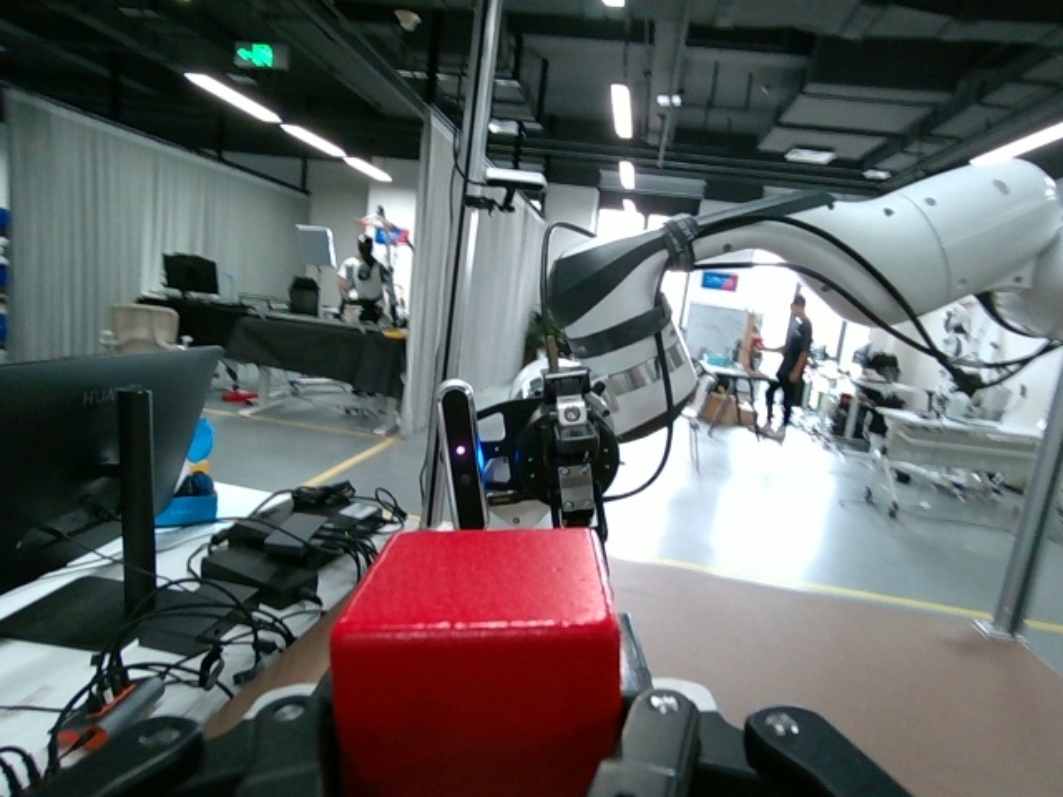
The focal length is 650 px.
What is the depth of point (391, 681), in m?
0.11
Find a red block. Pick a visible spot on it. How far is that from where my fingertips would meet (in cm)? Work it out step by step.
Where the fingertips would meet: pixel (496, 649), depth ≈ 16.4 cm
Red block: pixel (477, 638), depth ≈ 10.8 cm
Ahead = object depth − fingertip depth = 10.8 − 16.4 = -5.6 cm
Right of the fingertips ≈ 0.0 cm
Down from the fingertips ≈ -2.3 cm
Distance = √(ahead² + right² + down²) = √((-5.6)² + 0.0² + (-2.3)²) = 6.1 cm
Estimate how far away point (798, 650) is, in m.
1.08
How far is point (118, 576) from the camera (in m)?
1.02
